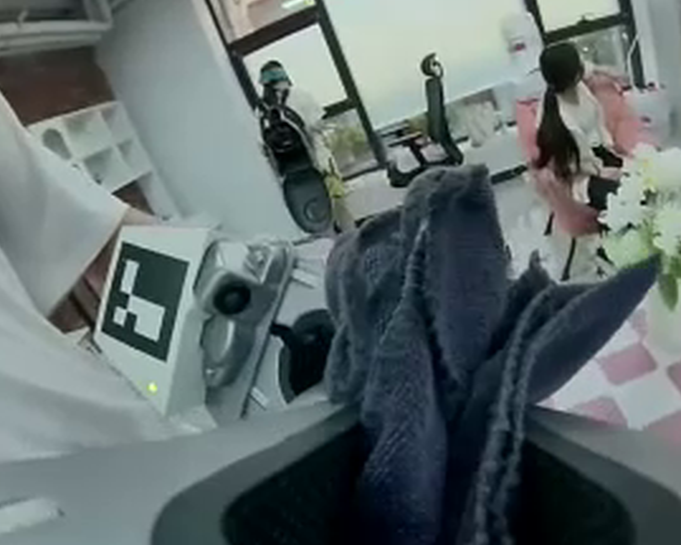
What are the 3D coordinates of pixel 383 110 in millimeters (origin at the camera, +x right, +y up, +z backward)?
(352, 1470, -3271)

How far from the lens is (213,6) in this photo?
3066 mm

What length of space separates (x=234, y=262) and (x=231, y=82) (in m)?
3.49

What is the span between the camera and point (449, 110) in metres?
3.17

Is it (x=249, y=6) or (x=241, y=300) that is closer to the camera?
(x=241, y=300)

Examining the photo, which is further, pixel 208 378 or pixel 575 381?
pixel 575 381

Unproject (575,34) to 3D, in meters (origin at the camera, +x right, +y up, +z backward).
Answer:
(1.987, 2.077, -2.502)

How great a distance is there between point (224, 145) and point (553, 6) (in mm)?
3209

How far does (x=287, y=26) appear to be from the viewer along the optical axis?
3.06 meters

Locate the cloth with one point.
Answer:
(441, 338)

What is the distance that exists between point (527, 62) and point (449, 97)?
2.833ft

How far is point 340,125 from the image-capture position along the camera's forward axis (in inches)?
133.26

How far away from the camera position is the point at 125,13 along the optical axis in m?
2.98

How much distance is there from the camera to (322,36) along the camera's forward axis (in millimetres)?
3055

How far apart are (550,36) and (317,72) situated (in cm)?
213.4

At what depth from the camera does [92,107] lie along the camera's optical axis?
2.93 m

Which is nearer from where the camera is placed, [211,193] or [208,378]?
[208,378]

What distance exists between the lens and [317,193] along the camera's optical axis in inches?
96.32
